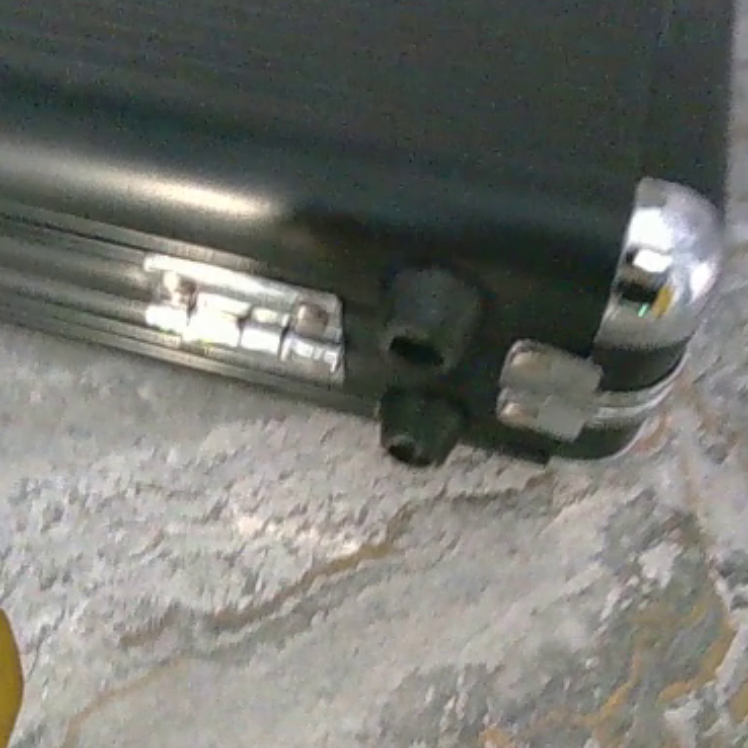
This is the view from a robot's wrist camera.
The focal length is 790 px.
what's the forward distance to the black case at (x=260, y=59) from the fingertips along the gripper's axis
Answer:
49 millimetres
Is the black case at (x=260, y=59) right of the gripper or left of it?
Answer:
left
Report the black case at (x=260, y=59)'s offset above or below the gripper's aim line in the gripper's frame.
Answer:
up: 61 millimetres
